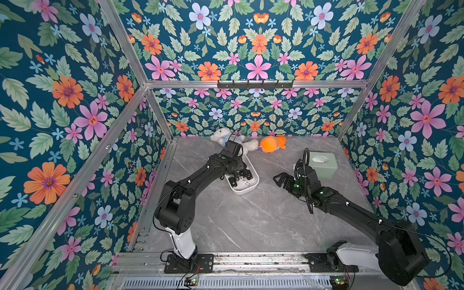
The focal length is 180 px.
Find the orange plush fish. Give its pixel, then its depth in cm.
(269, 144), 109.1 cm
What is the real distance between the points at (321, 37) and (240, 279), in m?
1.09
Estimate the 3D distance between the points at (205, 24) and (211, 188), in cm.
77.9
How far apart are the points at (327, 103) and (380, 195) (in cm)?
57.4
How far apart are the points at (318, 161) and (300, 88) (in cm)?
42.2
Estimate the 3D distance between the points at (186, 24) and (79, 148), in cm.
63.4
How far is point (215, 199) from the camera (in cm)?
94.2
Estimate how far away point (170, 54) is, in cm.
84.2
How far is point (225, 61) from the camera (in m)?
0.86
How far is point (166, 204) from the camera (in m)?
0.49
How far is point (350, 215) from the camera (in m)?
0.52
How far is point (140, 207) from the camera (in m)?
0.94
